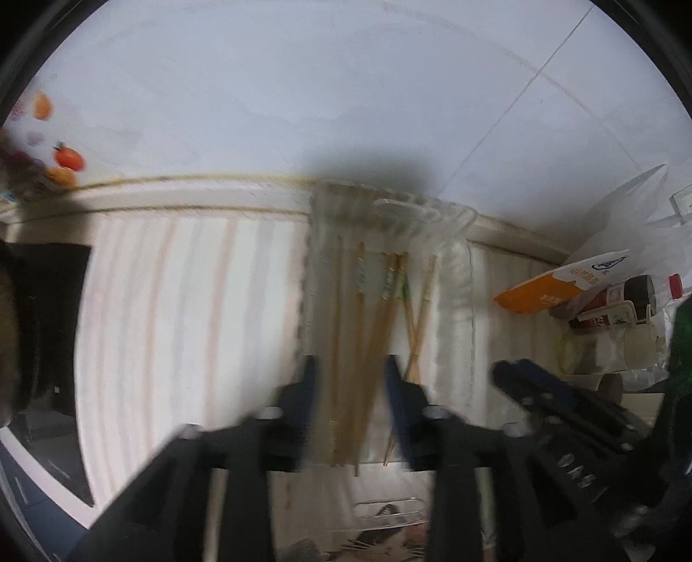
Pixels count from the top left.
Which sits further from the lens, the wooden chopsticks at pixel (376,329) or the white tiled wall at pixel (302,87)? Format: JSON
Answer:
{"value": "wooden chopsticks"}
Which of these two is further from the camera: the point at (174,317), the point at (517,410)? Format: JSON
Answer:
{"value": "point at (517,410)"}
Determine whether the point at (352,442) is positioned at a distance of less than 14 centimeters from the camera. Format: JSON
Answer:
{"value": false}
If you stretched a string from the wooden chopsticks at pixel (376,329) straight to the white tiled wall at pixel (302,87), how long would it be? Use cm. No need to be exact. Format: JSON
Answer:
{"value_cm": 23}
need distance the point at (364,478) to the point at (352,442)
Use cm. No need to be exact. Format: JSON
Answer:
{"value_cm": 5}
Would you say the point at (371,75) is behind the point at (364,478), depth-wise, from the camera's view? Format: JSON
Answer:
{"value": false}
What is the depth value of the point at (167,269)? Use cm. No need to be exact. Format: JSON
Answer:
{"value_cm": 26}
